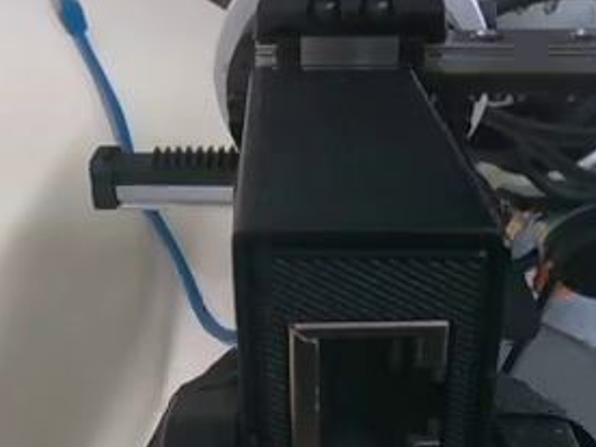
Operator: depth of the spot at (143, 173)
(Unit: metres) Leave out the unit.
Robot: 0.212
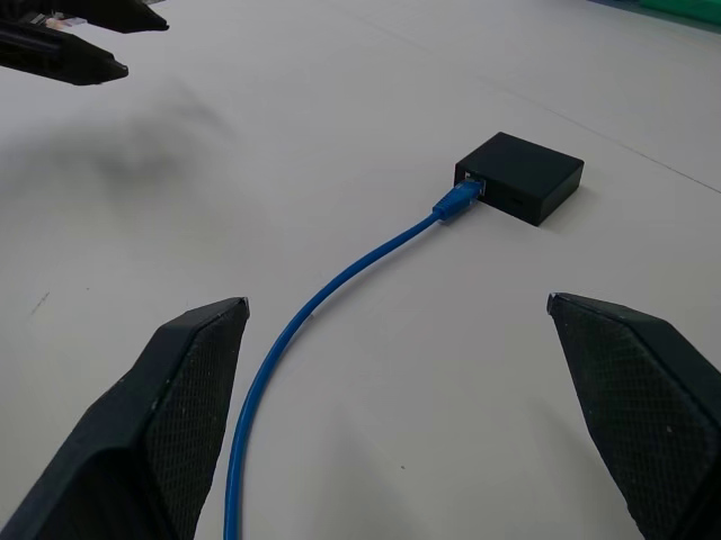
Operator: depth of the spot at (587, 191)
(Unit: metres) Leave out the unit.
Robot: 0.242
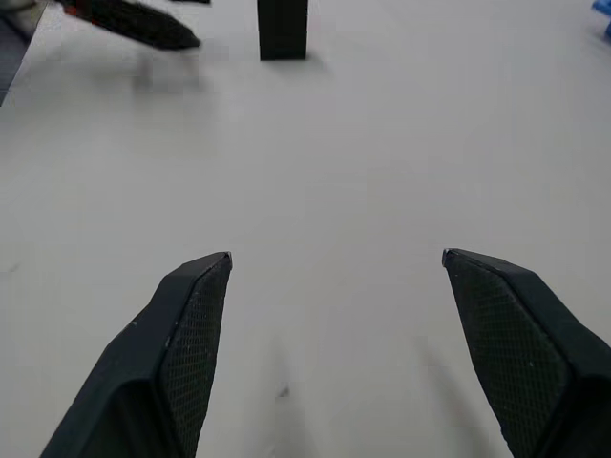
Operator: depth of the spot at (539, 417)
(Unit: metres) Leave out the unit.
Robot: 0.063
